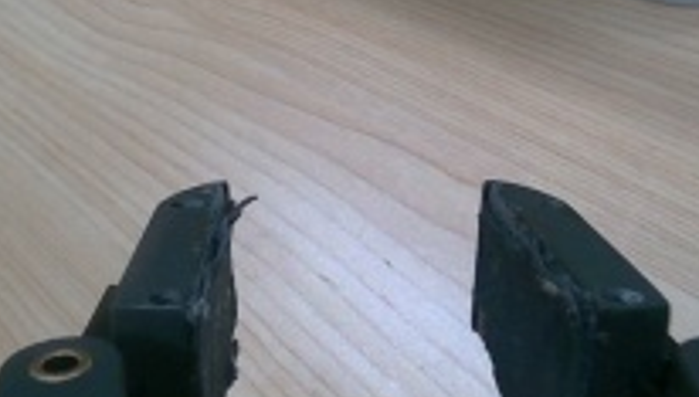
lens-to-spot at pixel 425,283 distance:
19 centimeters.
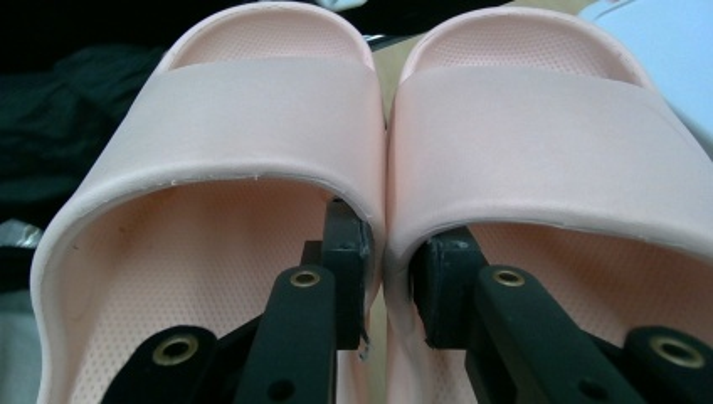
lens-to-spot at pixel 545,214 distance:
8 centimeters.
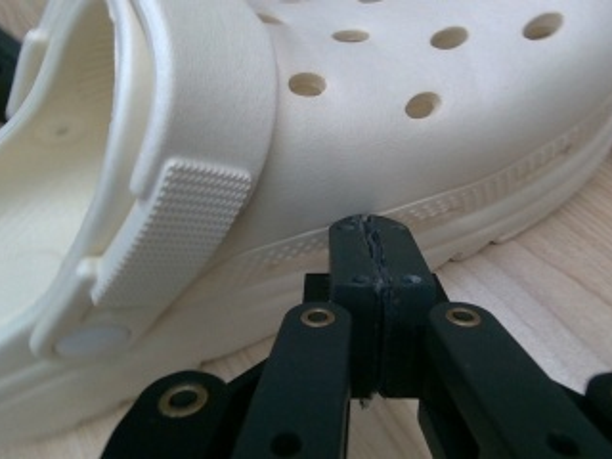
lens-to-spot at pixel 362,194 distance:
10 centimeters.
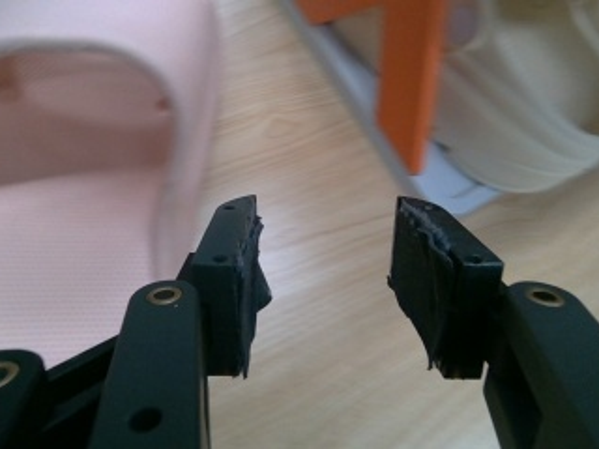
lens-to-spot at pixel 525,399 distance:
7 centimeters.
